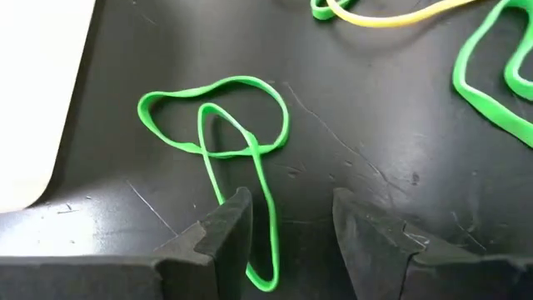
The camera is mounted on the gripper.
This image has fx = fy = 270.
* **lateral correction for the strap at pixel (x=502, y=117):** Right
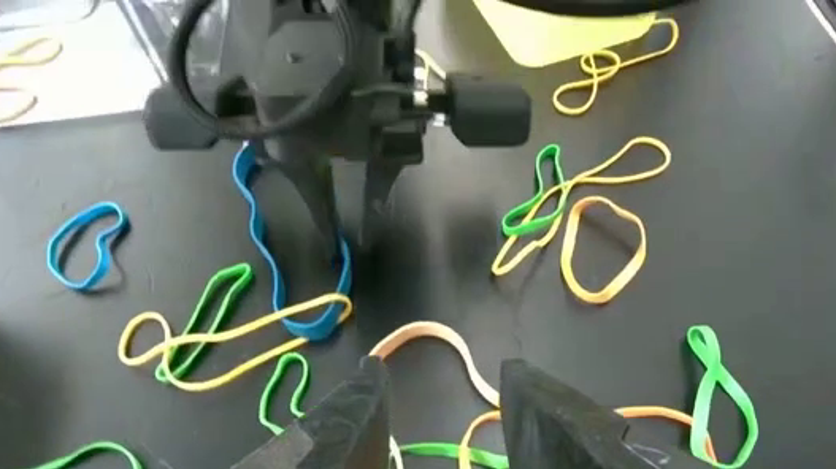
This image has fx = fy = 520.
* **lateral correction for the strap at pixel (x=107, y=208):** Left
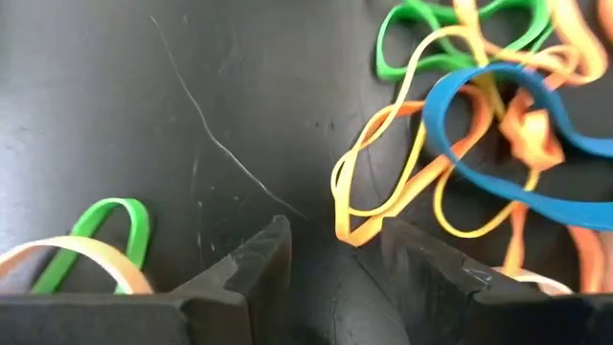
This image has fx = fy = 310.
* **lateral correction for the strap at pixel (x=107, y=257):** Left
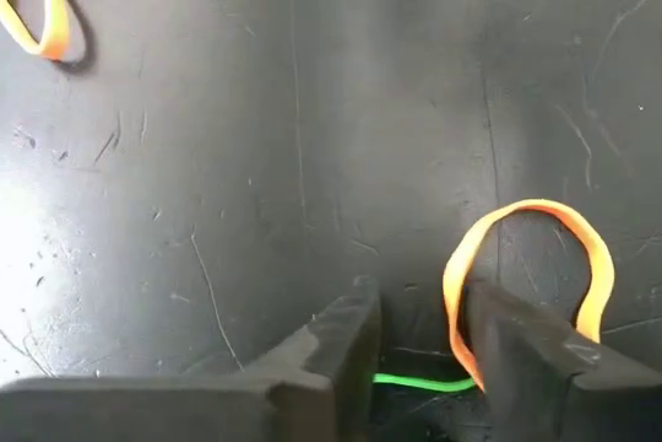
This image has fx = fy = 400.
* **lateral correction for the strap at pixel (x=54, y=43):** Left
